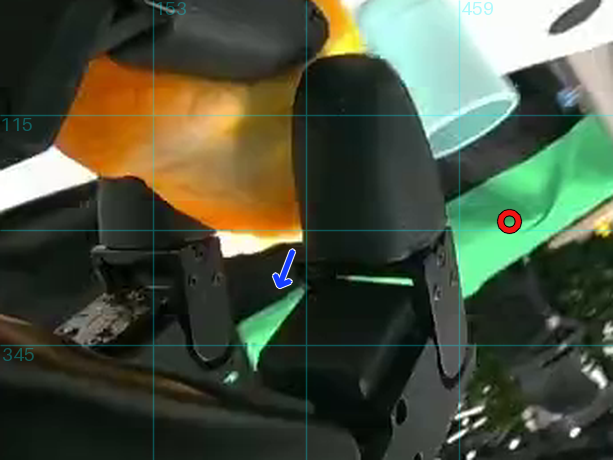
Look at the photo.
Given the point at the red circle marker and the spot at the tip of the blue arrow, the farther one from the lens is the point at the red circle marker.
